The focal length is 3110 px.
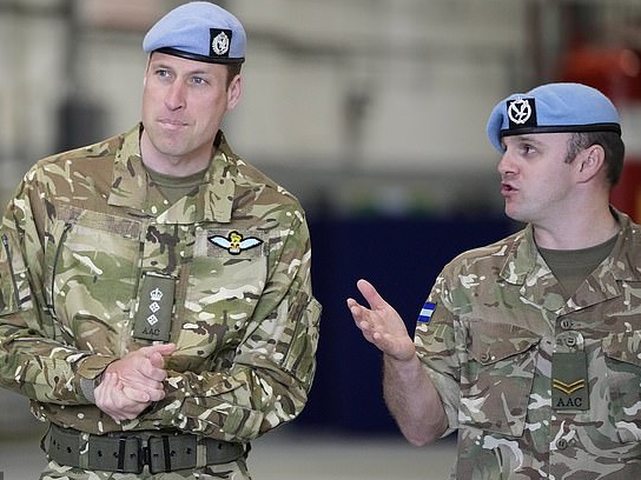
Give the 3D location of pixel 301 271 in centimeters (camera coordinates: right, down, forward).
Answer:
(-4, 7, 651)

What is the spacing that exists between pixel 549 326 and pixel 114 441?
3.42 feet

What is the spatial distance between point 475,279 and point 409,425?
1.28ft

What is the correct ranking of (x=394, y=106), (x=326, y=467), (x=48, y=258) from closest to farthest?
(x=48, y=258) < (x=326, y=467) < (x=394, y=106)

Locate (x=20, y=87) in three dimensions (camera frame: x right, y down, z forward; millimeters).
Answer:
(-1852, -942, 19224)

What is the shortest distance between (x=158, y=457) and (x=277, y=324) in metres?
0.40

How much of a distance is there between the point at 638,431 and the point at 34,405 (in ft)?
4.12

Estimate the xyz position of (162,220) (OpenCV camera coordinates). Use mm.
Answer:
(-329, -40, 6462)

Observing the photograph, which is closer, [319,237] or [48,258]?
[48,258]

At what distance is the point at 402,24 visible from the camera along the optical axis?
22.3 metres

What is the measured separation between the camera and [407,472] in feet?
54.6

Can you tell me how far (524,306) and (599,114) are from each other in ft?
1.50

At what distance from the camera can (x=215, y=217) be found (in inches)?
255

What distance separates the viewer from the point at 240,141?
20.7 m

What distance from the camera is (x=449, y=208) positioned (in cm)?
2212

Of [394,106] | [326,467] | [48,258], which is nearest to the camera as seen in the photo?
[48,258]

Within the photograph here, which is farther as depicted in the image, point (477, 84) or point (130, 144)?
point (477, 84)

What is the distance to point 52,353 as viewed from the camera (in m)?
6.16

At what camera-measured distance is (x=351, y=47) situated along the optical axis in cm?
2217

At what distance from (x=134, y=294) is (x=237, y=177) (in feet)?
1.35

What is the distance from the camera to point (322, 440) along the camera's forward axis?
19.4 m

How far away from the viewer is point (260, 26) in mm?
20924
